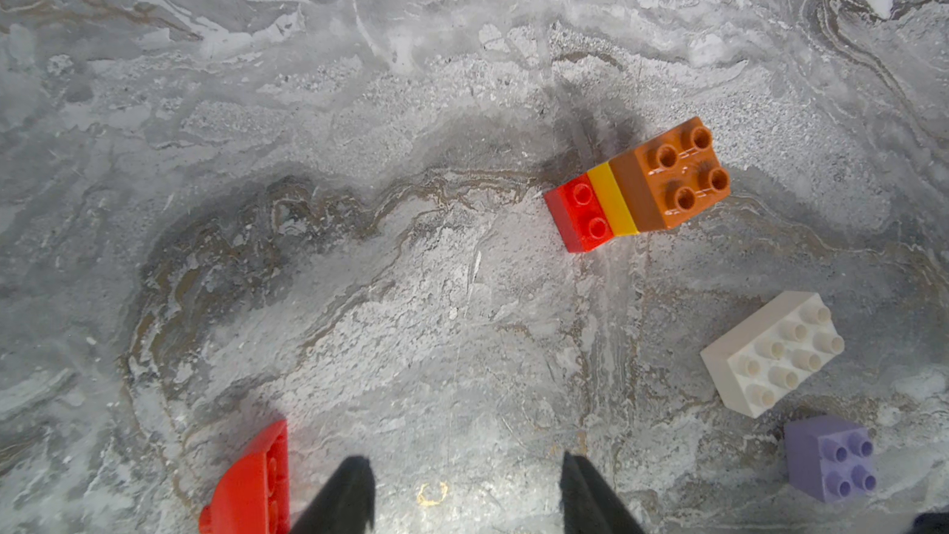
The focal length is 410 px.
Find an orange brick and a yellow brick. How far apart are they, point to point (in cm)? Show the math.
Orange brick: at (669, 174), depth ≈ 15.8 cm
Yellow brick: at (600, 174), depth ≈ 17.9 cm
Offset across the image ≈ 2.0 cm
Depth offset = 17.9 - 15.8 = 2.1 cm
Total distance = sqrt(offset across the image^2 + depth offset^2) = sqrt(2.0^2 + 2.1^2) = 2.9 cm
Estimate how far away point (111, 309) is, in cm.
16.8
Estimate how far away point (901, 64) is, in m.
0.249
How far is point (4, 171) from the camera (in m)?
0.163
